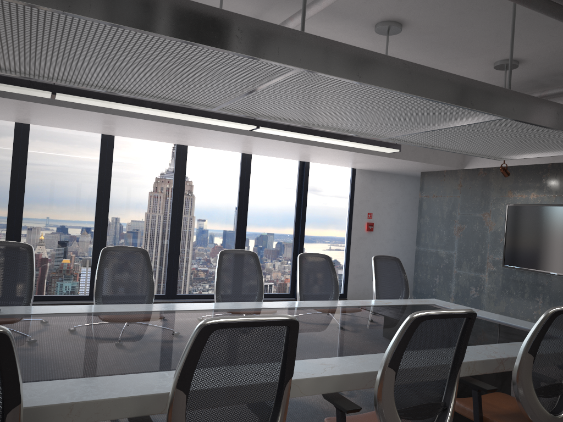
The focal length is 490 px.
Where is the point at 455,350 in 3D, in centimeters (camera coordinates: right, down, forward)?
(84, 67, 234)

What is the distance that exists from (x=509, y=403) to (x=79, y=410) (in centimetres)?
252

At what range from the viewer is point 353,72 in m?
2.70

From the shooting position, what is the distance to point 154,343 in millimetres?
2764

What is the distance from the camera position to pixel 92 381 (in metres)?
2.09

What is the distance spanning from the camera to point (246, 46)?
7.88 feet

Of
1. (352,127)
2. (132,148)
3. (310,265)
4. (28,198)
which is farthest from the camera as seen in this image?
(132,148)

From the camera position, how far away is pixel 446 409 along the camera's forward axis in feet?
7.62

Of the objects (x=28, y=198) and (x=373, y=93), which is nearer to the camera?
(x=373, y=93)

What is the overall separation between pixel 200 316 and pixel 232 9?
273cm

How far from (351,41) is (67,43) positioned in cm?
319

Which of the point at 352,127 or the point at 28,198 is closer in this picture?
the point at 352,127

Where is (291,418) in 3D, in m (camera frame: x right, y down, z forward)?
(0.08, 1.57, 3.67)

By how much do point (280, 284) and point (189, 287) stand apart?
1.68 m

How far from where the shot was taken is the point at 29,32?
2.36 m

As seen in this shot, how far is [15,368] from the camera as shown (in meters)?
1.43

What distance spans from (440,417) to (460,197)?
21.1 ft

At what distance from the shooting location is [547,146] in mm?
4347

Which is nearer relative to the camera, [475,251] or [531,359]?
[531,359]

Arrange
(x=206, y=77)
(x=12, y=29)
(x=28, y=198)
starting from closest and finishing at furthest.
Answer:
(x=12, y=29)
(x=206, y=77)
(x=28, y=198)

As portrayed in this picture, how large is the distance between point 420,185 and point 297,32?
23.0 ft

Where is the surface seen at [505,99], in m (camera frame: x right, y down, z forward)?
(1.51, -0.75, 3.28)

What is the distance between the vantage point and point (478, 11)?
4.08 meters
